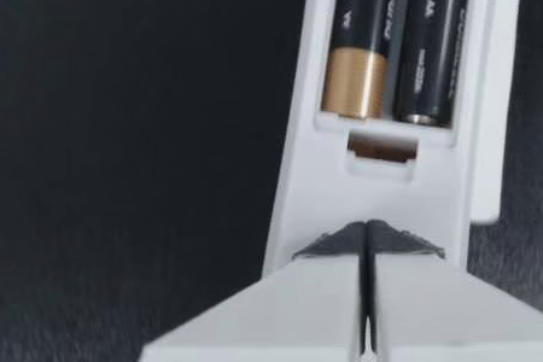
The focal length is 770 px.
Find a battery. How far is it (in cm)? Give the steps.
Location: (362, 27)
Edges: (335, 13), (392, 20)
Size in pixels = √((392 − 335)² + (20 − 13)²) = 57 px
Physical size ≈ 1.3 cm
Depth = focal length × physical size ÷ size in pixels = 770 × 1.3 ÷ 57 = 17.6 cm
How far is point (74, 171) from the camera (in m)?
0.193
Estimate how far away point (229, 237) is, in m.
0.193
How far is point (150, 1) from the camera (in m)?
0.198
